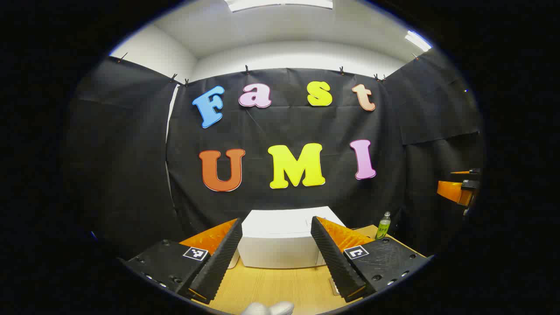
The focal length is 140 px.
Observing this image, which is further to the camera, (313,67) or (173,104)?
(313,67)

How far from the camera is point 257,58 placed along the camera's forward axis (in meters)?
0.856

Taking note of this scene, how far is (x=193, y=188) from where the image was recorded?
2.408ft

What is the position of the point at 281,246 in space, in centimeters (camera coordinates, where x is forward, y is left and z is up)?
(37.0, -1.1, -32.0)

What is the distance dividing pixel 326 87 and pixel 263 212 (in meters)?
0.995

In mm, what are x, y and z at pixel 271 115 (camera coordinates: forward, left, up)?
(828, 46, 309)

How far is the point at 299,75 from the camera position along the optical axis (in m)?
0.846

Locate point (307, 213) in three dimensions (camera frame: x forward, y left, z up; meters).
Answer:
(0.553, -0.124, -0.262)

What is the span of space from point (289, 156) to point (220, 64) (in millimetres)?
1058

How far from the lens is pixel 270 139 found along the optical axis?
0.823 m

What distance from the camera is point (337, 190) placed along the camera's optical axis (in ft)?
2.560

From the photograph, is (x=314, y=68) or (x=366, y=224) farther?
(x=314, y=68)

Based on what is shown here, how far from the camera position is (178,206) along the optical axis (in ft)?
2.317

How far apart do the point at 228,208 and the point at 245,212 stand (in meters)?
0.107

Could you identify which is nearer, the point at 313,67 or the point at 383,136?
the point at 383,136

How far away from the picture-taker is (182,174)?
2.387 ft

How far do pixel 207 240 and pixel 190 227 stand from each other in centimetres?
96.1

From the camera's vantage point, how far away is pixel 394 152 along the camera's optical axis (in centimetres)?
71.7

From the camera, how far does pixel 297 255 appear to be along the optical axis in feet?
1.210

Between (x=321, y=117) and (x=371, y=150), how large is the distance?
0.419m

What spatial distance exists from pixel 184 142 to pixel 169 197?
1.390 feet
